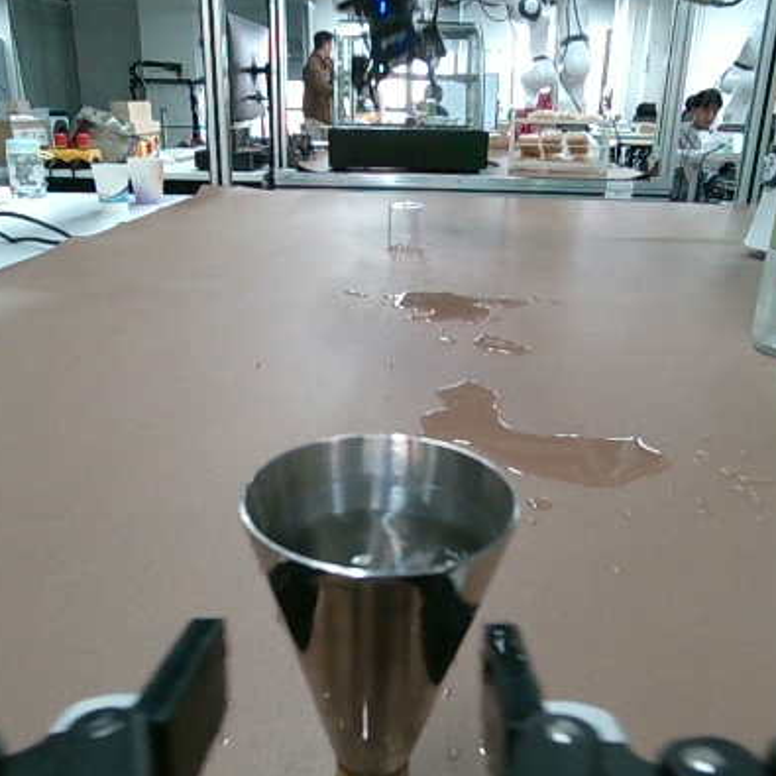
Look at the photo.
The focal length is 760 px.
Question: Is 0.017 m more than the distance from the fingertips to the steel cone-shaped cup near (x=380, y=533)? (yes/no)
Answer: no

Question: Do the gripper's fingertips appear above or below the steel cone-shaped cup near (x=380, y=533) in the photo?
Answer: below

